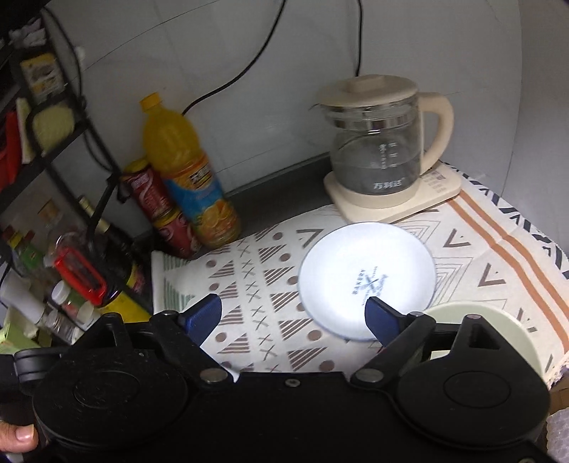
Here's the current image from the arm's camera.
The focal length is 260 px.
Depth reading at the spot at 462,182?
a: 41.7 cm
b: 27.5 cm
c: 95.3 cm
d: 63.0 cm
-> a
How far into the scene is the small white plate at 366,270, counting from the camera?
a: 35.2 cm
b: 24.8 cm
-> a
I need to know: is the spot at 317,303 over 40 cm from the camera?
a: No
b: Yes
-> a
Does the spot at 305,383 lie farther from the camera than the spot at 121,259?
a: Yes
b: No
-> b
